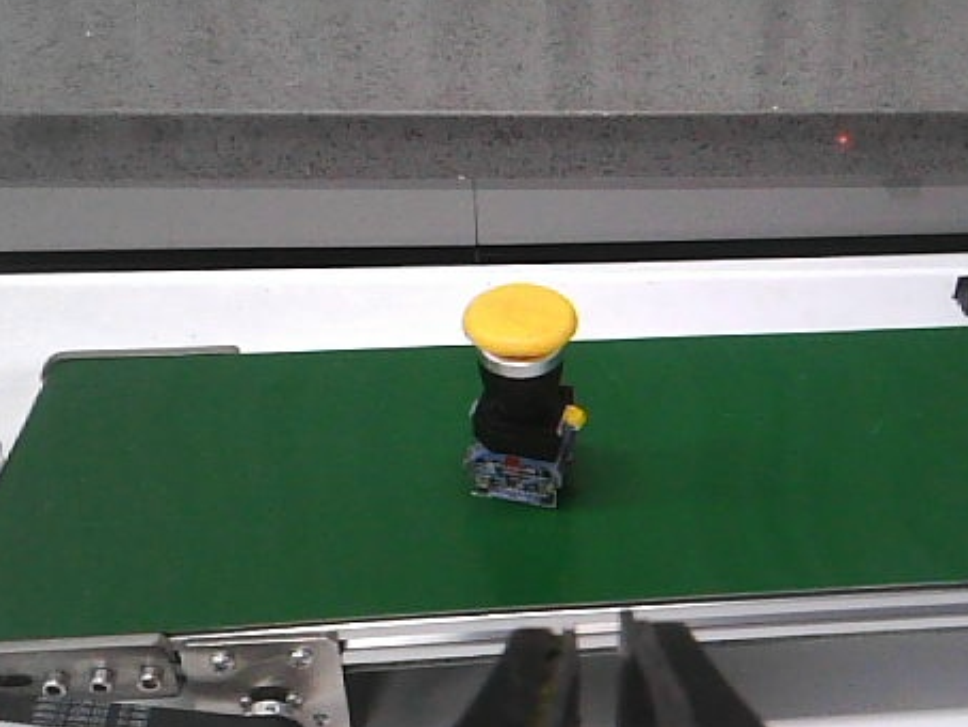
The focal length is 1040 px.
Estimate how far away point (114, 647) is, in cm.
32.8
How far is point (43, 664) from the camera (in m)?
0.33
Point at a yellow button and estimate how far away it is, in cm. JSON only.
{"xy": [514, 322], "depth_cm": 34.3}
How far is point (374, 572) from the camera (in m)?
0.35
